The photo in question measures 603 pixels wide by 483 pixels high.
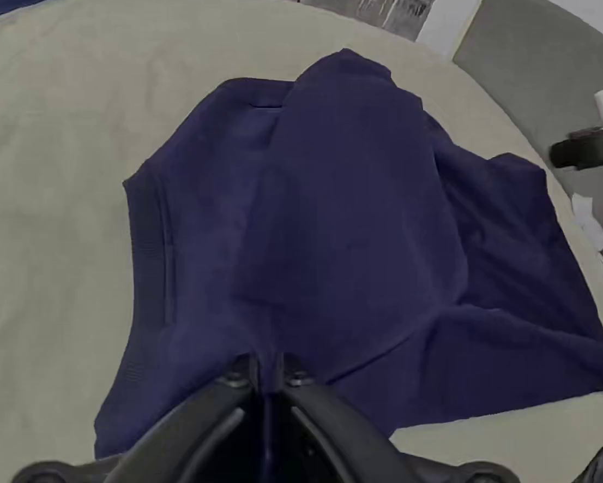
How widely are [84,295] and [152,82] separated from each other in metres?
0.254

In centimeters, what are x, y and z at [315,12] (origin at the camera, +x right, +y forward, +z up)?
(5.6, 71.3, 63.3)

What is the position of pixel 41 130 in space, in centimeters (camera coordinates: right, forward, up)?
(-23.4, 20.3, 10.1)

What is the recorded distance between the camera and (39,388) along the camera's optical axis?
11.2cm

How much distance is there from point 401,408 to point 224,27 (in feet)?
1.916

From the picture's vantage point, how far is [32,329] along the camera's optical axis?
0.127 m

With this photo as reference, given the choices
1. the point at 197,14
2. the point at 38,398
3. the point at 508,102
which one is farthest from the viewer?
the point at 508,102

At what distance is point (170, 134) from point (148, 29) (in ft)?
0.985

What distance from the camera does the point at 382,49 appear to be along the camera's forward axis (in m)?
0.653

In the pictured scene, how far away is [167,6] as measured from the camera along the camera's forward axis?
468 millimetres

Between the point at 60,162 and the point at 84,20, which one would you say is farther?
the point at 84,20

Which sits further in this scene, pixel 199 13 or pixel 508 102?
pixel 508 102

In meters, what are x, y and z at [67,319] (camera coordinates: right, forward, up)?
(-0.131, 0.140, -0.046)

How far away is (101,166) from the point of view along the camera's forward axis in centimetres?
20.6

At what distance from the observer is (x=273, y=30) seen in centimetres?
49.8

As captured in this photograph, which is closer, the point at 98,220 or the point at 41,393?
the point at 41,393

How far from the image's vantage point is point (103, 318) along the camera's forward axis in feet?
0.489

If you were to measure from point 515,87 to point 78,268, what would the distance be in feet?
3.416

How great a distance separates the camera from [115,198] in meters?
0.195

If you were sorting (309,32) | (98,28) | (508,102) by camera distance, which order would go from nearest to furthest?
1. (98,28)
2. (309,32)
3. (508,102)

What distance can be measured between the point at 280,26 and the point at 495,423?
69.6cm

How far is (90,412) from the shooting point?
11.9 cm

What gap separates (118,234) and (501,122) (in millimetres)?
846
